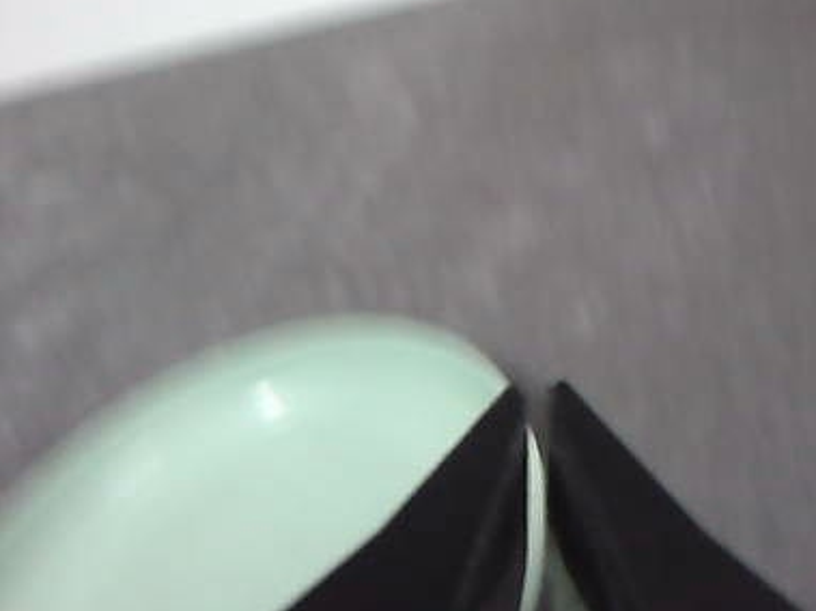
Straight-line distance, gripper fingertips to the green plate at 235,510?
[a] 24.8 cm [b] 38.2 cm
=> a
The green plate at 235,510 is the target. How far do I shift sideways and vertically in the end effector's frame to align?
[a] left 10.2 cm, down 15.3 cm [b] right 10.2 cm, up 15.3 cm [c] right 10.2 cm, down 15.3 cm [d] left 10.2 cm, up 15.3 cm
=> a
